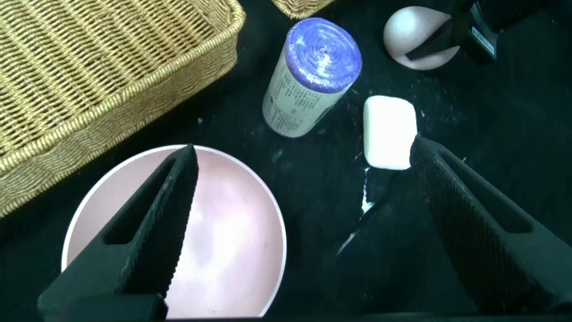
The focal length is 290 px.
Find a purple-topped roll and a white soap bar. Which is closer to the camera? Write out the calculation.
Purple-topped roll: pixel (318, 67), depth ≈ 21.8 cm
White soap bar: pixel (390, 121), depth ≈ 33.3 cm
Comparison: 21.8 < 33.3
Closer to the camera: purple-topped roll
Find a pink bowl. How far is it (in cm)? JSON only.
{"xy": [225, 283], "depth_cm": 26.0}
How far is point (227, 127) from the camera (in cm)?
30.8
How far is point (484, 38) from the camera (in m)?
0.30
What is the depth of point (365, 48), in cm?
38.0
